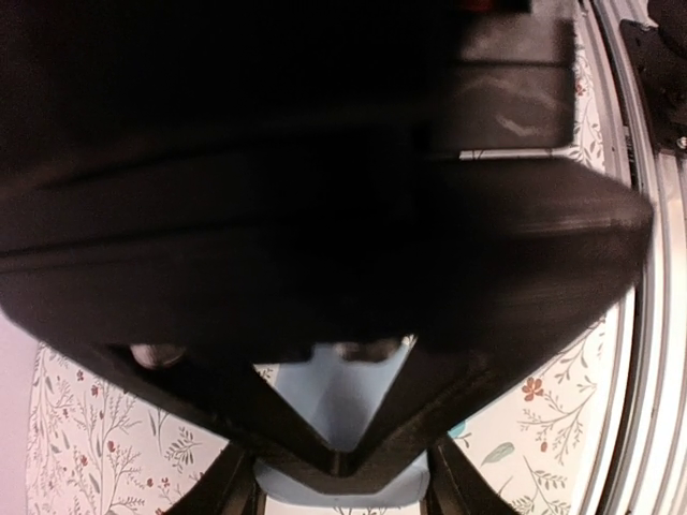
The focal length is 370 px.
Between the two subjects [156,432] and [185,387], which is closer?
[185,387]

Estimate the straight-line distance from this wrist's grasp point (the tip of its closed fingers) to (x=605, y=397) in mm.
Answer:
257

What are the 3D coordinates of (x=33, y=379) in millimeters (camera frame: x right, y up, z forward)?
(-490, -203, 419)

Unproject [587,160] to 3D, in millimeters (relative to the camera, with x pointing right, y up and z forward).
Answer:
(231, 86, 282)

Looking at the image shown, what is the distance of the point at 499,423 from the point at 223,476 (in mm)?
250

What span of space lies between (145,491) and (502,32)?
0.471 meters

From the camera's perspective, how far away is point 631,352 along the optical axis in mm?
232

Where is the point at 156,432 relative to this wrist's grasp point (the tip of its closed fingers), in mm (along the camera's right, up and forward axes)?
(-200, -143, 237)

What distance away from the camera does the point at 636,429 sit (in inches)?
8.14

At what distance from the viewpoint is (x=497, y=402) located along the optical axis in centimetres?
25.3

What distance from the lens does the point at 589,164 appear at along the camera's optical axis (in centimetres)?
28.0

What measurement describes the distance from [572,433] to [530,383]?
5.8cm

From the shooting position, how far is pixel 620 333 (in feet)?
0.778

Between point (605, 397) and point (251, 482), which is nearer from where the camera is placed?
point (251, 482)

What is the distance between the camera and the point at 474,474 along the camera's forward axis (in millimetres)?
64

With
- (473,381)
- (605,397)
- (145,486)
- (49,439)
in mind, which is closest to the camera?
(473,381)

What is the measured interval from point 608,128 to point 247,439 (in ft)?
1.289

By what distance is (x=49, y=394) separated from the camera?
39.8 centimetres

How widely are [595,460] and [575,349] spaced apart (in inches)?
3.82

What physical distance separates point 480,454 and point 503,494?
0.042 m

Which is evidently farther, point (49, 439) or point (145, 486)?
point (49, 439)

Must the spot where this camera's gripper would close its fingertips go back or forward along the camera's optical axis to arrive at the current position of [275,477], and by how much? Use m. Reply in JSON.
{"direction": "back", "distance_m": 0.017}

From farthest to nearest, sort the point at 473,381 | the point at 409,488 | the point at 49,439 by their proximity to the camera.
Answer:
the point at 49,439 → the point at 409,488 → the point at 473,381

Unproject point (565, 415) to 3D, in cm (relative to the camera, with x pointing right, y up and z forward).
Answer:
(17.7, -12.9, 23.1)

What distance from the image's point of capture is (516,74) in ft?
0.098

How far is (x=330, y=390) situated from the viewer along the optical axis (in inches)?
3.69

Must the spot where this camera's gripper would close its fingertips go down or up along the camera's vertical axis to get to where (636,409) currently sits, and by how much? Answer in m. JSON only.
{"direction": "down", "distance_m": 0.076}
